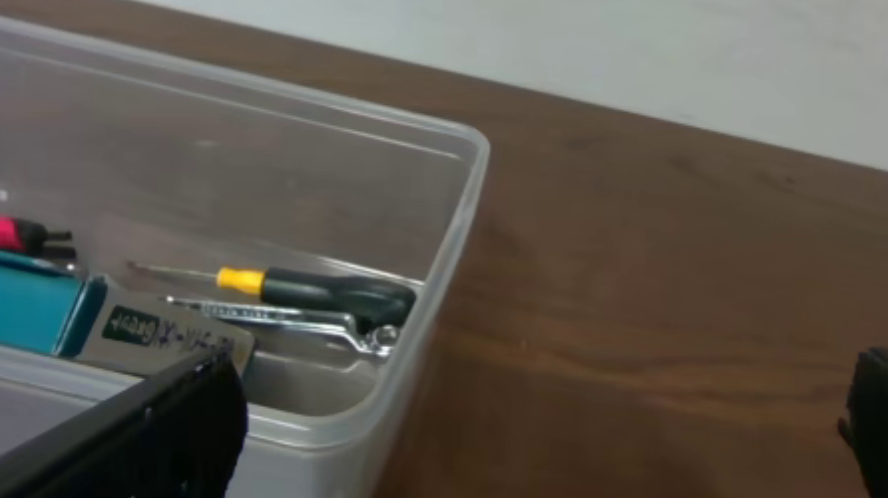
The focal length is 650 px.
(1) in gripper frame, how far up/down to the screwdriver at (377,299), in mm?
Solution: Down by 124 millimeters.
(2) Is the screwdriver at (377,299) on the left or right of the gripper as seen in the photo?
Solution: Left.
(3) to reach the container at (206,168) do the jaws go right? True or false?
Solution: False.
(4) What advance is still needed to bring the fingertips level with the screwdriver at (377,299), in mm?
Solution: Approx. 194 millimeters.
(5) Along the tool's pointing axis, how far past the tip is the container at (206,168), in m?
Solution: Approx. 0.242 meters.
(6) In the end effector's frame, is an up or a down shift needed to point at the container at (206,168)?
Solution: Down.
